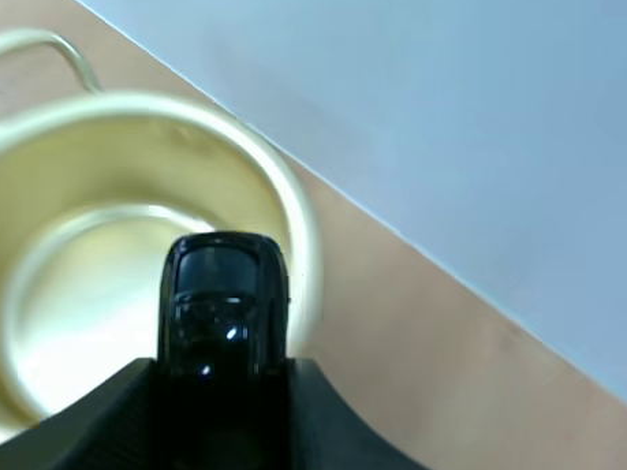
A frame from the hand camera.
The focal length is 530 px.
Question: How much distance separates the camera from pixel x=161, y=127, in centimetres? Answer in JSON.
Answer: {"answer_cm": 23.6}

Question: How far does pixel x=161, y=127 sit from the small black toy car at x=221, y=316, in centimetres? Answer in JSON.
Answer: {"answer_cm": 14.9}

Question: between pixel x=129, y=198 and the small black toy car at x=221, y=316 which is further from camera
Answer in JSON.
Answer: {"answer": "pixel x=129, y=198"}

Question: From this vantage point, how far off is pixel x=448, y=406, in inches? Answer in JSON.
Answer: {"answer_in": 10.2}

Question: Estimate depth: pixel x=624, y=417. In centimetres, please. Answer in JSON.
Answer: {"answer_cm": 27.0}

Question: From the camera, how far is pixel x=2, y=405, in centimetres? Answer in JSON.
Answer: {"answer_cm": 20.3}

